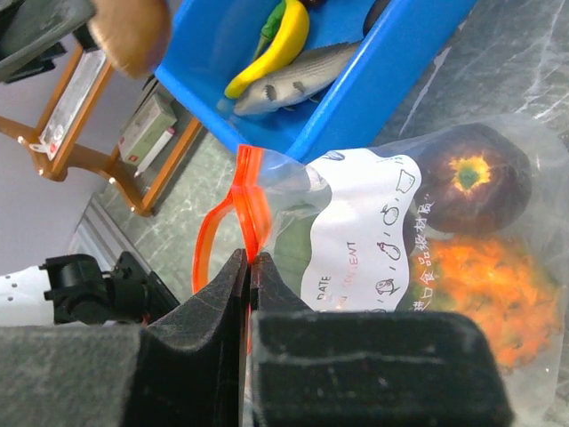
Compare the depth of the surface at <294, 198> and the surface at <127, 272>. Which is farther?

the surface at <127, 272>

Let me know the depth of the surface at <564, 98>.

328 millimetres

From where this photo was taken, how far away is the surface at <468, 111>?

372 millimetres

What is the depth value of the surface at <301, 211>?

141 millimetres

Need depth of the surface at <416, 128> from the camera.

398 millimetres

